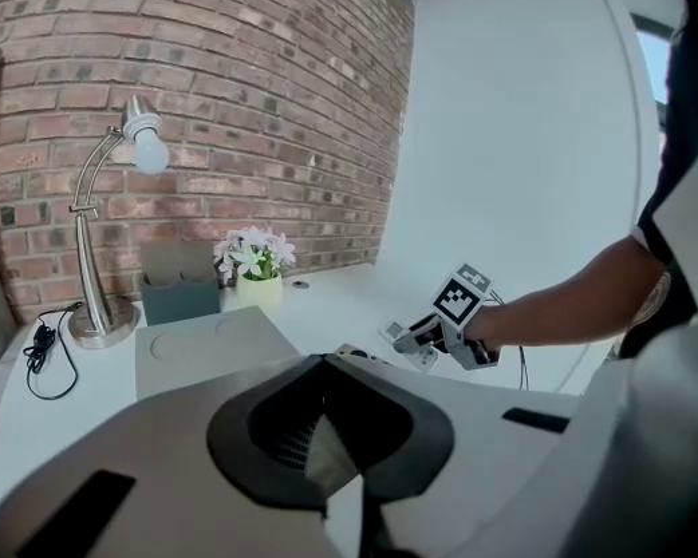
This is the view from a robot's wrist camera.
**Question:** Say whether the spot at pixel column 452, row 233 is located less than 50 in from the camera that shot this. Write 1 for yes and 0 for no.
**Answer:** 1

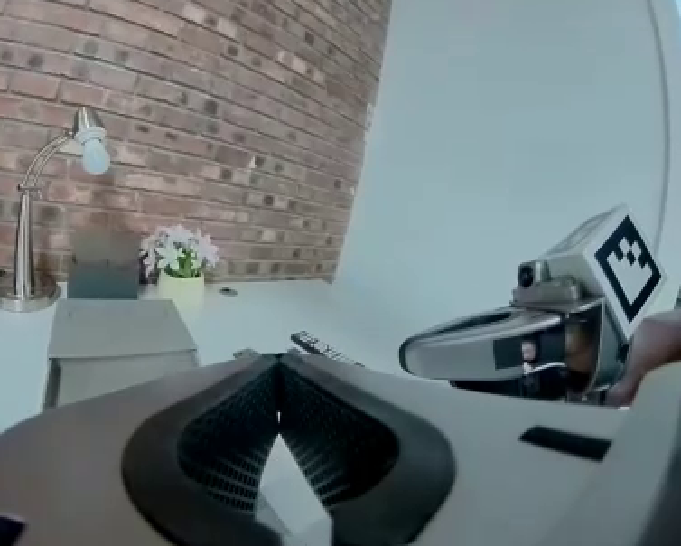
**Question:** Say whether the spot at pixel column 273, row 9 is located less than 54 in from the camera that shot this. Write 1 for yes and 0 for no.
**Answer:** 1

